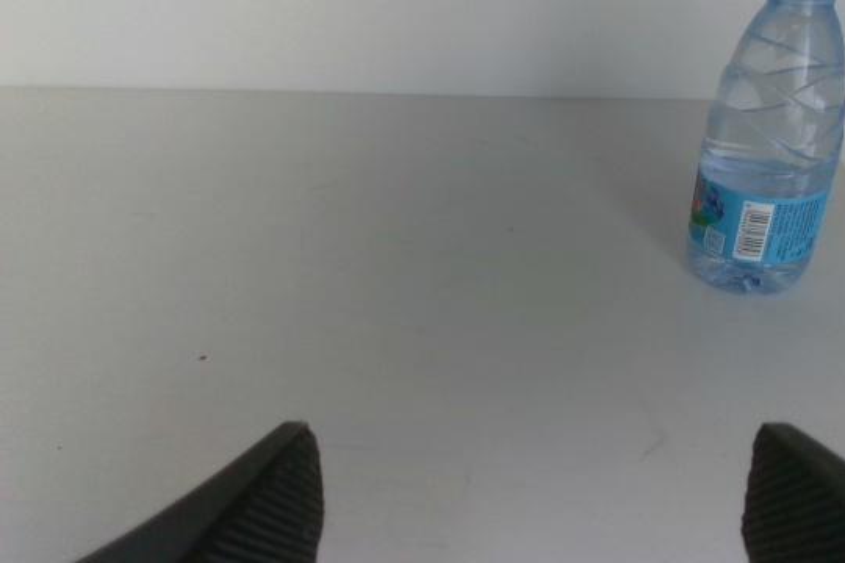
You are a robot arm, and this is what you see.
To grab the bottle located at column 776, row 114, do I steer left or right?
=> right
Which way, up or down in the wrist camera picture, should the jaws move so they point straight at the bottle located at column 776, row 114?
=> up
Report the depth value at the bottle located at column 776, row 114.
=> around 32.5 centimetres
